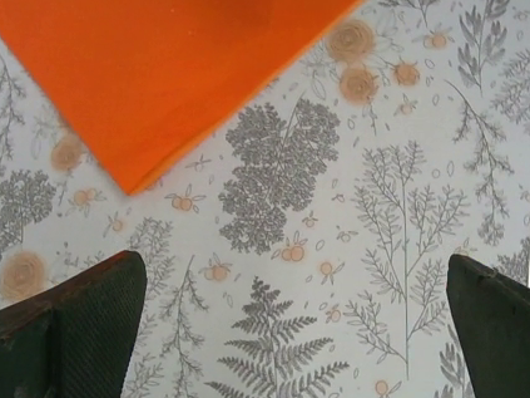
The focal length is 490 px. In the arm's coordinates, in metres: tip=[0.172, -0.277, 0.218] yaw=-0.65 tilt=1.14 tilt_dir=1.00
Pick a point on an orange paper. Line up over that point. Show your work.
Orange paper: pixel (134, 6)
Spot straight below the gripper: (346, 304)
Gap right in the image ≈ -0.183 m
Gap up in the image ≈ 0.262 m
Image right, in the arm's axes = (cos(yaw), sin(yaw)) = (cos(-0.65), sin(-0.65)) = (0.796, -0.605)
Image up, in the arm's axes = (-sin(yaw), cos(yaw)) = (0.605, 0.796)
Move = gap right × image right + gap up × image up = -0.183 × (0.796, -0.605) + 0.262 × (0.605, 0.796) = (0.013, 0.319) m
Goal = tip + move = (0.172, -0.277) + (0.013, 0.319) = (0.185, 0.042) m
Distance to move = √(0.013² + 0.319²) = 0.319 m
Lined up before moving (within 0.02 m)? 0.319 ≥ 0.02, so no
